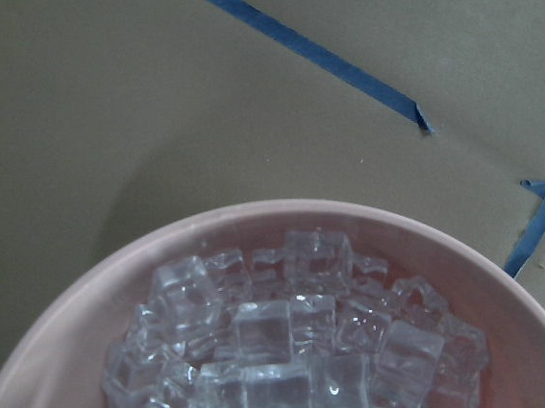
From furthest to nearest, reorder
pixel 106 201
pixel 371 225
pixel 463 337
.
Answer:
pixel 106 201 > pixel 463 337 > pixel 371 225

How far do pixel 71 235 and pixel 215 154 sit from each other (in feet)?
0.28

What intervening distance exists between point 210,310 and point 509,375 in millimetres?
118

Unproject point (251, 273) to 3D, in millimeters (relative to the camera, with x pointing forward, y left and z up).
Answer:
(183, 9, -28)

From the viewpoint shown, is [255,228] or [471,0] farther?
[471,0]

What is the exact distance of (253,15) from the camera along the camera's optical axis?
241mm

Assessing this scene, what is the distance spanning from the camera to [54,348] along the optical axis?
145 millimetres

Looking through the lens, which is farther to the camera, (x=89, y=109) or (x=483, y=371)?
(x=89, y=109)

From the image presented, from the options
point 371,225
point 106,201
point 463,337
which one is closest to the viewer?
point 371,225

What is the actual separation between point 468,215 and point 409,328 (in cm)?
9.4

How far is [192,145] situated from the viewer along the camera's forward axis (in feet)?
0.79

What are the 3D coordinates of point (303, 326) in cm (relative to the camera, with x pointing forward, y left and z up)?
(17.6, -1.2, -4.8)

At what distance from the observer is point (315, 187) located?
0.24 metres

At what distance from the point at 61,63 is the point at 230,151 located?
0.334ft

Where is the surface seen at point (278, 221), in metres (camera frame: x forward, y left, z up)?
(0.153, -0.002, -0.006)

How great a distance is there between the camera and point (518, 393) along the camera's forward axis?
0.17 m

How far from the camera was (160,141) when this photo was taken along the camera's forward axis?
23.9 centimetres

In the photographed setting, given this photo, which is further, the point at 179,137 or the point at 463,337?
the point at 179,137

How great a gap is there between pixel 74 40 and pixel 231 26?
0.09m

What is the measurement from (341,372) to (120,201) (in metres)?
0.14

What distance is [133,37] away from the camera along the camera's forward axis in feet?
0.79

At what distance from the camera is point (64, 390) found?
0.17 meters

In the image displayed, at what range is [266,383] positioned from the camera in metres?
0.17
